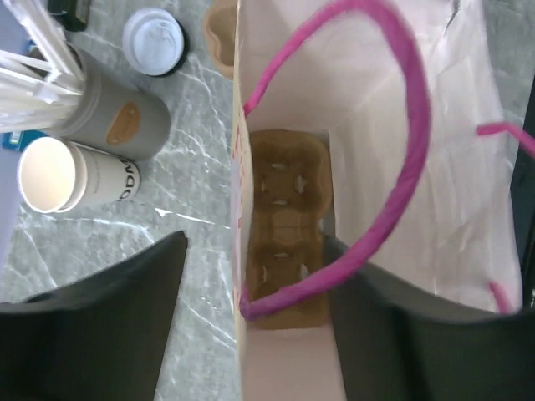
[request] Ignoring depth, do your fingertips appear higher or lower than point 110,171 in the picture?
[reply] Lower.
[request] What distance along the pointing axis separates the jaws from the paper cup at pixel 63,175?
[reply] 0.176m.
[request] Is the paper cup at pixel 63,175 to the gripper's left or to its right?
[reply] Left.
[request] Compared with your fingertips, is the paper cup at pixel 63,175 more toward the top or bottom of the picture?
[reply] Top.
